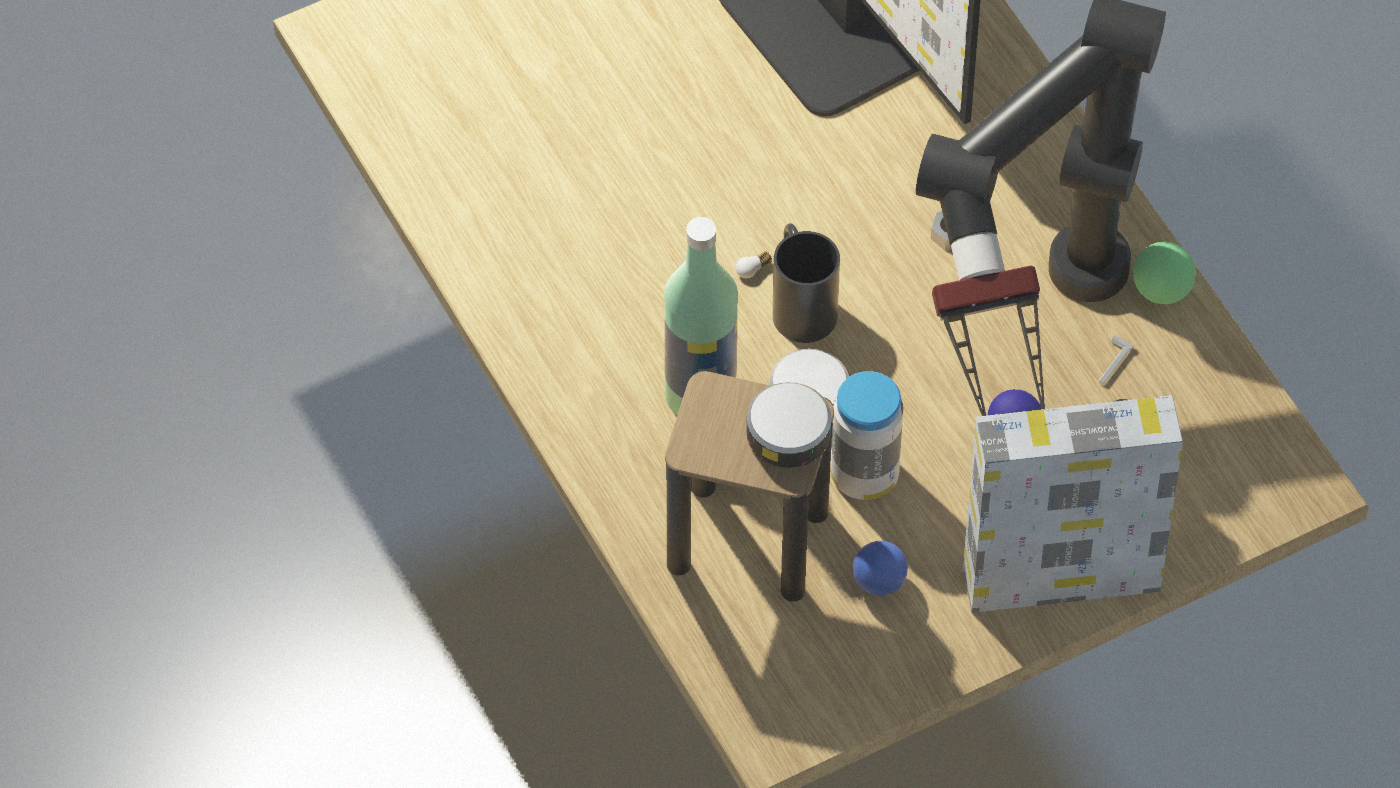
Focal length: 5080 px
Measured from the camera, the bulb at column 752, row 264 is 5.44 m away.
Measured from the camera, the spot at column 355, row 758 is 5.86 m away.
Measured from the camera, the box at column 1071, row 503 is 5.07 m away.
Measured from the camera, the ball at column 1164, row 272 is 5.39 m away.
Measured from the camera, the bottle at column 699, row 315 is 5.19 m away.
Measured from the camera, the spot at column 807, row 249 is 5.38 m away.
